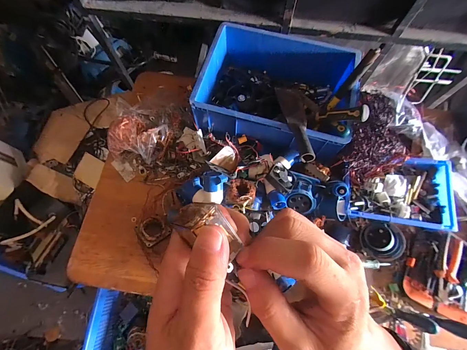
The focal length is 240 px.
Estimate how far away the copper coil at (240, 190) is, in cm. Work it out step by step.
Edges: (225, 191), (256, 191)
Real span ~ 8.6 cm
Span in pixels = 256 - 225 = 31 px
Distance from the camera = focal length * real span / span in pixels = 240 * 8.6 / 31 = 66.6 cm
